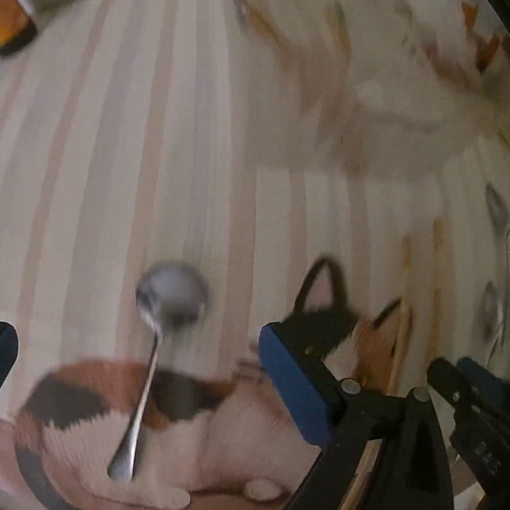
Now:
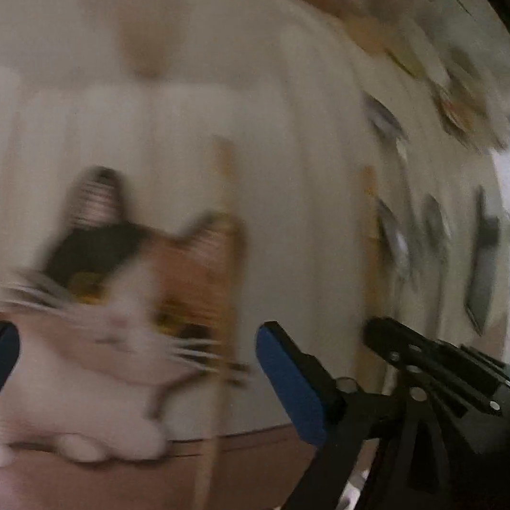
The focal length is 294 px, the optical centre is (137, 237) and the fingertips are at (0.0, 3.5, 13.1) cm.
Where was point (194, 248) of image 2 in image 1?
[382, 328]
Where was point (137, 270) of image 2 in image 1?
[344, 346]
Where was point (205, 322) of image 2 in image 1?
[383, 387]
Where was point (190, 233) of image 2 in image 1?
[381, 315]
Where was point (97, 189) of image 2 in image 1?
[319, 275]
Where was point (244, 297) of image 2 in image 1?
[406, 366]
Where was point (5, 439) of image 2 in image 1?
[191, 487]
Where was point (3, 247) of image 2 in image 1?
[233, 322]
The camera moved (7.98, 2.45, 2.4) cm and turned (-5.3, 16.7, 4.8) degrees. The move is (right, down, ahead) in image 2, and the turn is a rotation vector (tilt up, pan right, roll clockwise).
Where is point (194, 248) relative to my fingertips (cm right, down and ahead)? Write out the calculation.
Match in image 1: (382, 328)
Lens distortion: too large to triangulate
Depth by eye ≈ 14.0 cm
Right of the camera = (x − centre x) × depth / focal length = (194 − 137) × 14.0 / 294 = 2.7 cm
Down from the camera = (y − centre y) × depth / focal length = (248 − 237) × 14.0 / 294 = 0.5 cm
From the fingertips = (right, down, depth) − fingertips = (2.7, 0.5, 14.0) − (0.0, 3.5, 13.1) = (2.7, -3.0, 0.9) cm
Between the fingers? no
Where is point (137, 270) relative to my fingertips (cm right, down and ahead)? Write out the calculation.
Match in image 1: (344, 346)
Lens distortion: too large to triangulate
Depth by eye ≈ 13.8 cm
Right of the camera = (x − centre x) × depth / focal length = (137 − 137) × 13.8 / 294 = 0.0 cm
Down from the camera = (y − centre y) × depth / focal length = (270 − 237) × 13.8 / 294 = 1.5 cm
From the fingertips = (right, down, depth) − fingertips = (0.0, 1.5, 13.8) − (0.0, 3.5, 13.1) = (0.0, -2.0, 0.7) cm
Between the fingers? maybe
